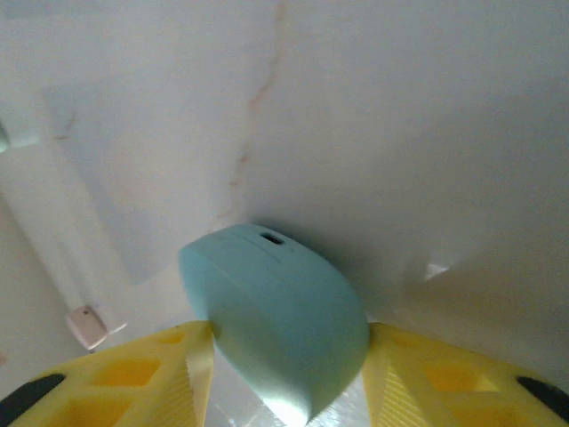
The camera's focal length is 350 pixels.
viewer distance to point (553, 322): 60mm.
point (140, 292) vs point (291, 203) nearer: Point (291, 203).
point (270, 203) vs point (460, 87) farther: Point (270, 203).
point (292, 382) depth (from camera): 71mm.
